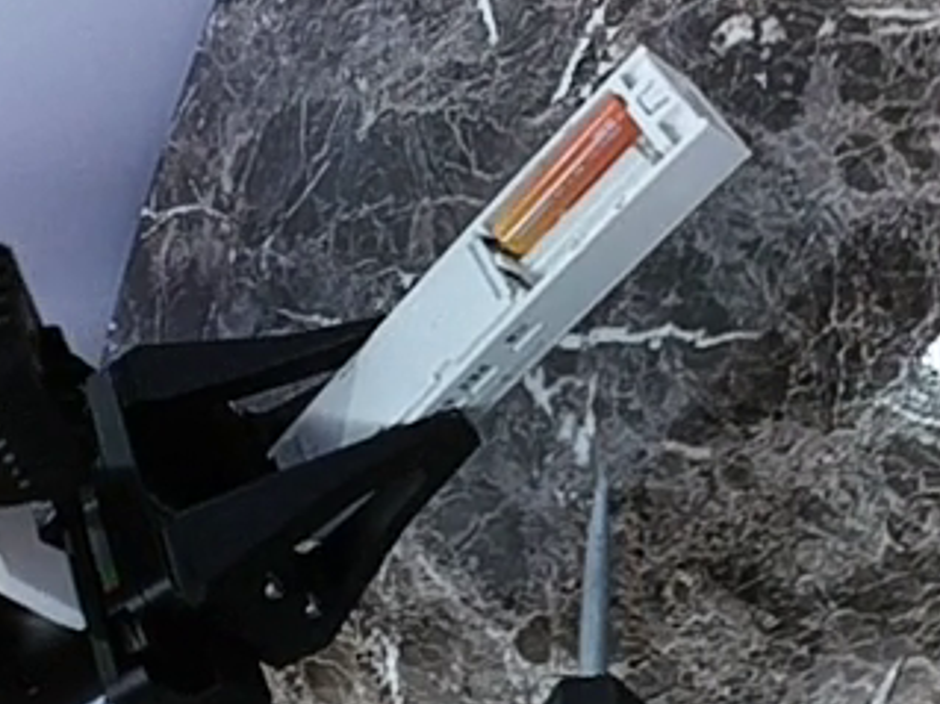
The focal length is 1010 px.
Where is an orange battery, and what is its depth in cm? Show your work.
Pixel: (602, 139)
Edges: (500, 246), (629, 113)
Size in pixels = √((629 − 500)² + (246 − 113)²) = 185 px
Actual size ≈ 4.2 cm
Distance from the camera = focal length × actual size / size in pixels = 1010 × 4.2 / 185 = 22.9 cm
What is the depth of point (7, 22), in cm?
58.9
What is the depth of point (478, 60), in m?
0.392
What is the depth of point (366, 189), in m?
0.436
